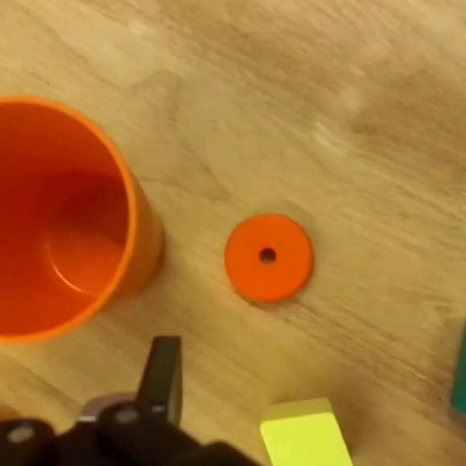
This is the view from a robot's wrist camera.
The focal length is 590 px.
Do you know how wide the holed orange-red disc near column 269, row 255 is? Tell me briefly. Something like 3.6 cm.
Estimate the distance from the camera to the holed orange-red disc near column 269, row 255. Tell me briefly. Estimated at 25.0 cm.
